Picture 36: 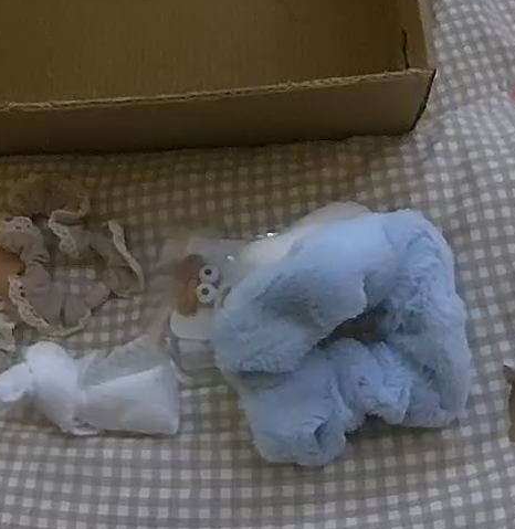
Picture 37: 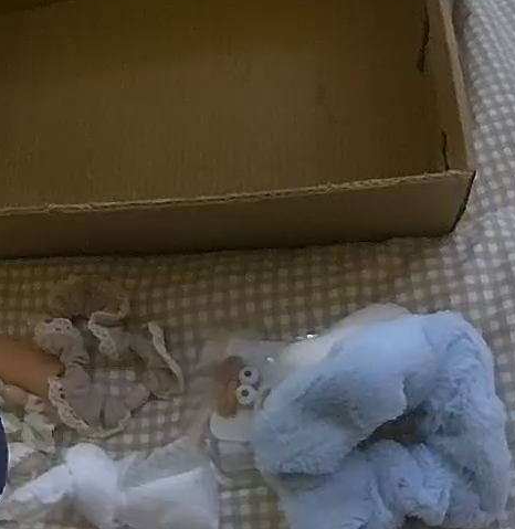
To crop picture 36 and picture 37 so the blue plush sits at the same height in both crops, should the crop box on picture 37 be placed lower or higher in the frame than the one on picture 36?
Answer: lower
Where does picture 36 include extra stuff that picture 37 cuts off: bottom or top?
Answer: bottom
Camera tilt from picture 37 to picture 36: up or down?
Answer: down
